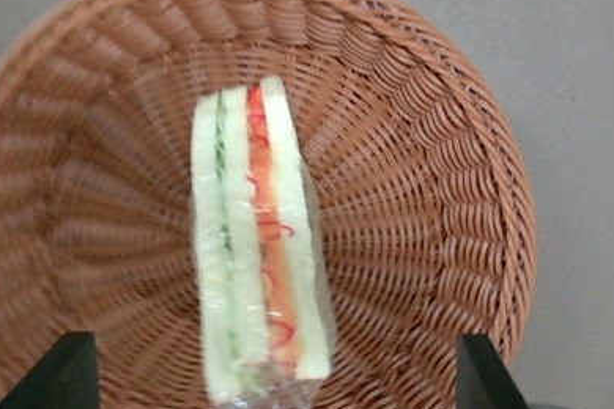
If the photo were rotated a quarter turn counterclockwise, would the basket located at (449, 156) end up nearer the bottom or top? Top.
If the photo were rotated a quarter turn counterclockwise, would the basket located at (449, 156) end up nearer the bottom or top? Top.
